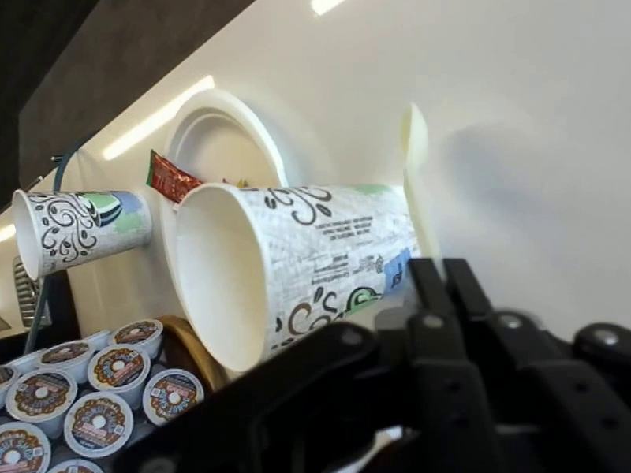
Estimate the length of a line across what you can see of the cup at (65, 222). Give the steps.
Real size ≈ 12.8 cm
Edge pixels: (16, 238), (141, 198)
Size in pixels = √((141 - 16)² + (238 - 198)²) = 131 px
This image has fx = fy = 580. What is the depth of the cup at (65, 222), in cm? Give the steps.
Distance from the camera = focal length × real size / size in pixels = 580 × 12.8 / 131 = 56.7 cm
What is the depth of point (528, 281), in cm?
27.3
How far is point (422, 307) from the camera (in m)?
0.14
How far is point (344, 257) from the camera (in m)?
0.27
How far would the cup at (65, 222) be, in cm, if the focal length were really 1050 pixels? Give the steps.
Distance from the camera = focal length × real size / size in pixels = 1050 × 12.8 / 131 = 102.6 cm
